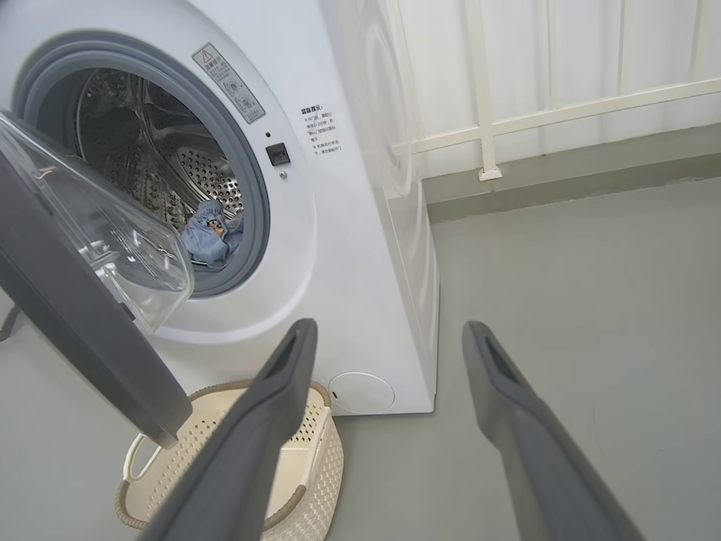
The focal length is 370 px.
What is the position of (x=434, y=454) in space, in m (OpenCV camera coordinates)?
(0.106, 0.263, 0.517)

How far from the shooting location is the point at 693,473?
389 millimetres

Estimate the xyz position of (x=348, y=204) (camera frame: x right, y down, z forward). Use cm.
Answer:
(-1.2, -7.0, 39.0)

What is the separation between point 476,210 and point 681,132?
63.9cm

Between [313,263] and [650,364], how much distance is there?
20.41 inches

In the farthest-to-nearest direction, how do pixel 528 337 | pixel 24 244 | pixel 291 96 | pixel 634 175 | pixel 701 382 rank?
1. pixel 634 175
2. pixel 528 337
3. pixel 701 382
4. pixel 291 96
5. pixel 24 244

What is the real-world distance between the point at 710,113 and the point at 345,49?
47.63 inches

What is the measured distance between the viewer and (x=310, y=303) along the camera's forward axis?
18.76 inches

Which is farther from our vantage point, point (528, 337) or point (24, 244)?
point (528, 337)

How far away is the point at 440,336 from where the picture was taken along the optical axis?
713 millimetres

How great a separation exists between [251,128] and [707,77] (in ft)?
3.941

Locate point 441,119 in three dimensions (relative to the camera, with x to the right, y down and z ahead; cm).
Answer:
(23.9, -44.0, 105.7)

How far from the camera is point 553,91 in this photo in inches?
37.94

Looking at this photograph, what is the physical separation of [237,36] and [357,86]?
115 mm

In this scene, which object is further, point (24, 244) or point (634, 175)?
point (634, 175)

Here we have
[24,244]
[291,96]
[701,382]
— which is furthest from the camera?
[701,382]

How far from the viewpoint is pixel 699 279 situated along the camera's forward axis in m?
0.622

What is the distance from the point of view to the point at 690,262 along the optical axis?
664mm

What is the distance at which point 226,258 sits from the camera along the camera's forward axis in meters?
0.540

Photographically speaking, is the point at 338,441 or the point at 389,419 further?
the point at 389,419

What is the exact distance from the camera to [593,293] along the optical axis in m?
0.681

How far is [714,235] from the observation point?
2.311 feet

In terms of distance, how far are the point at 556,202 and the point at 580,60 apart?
1.227ft
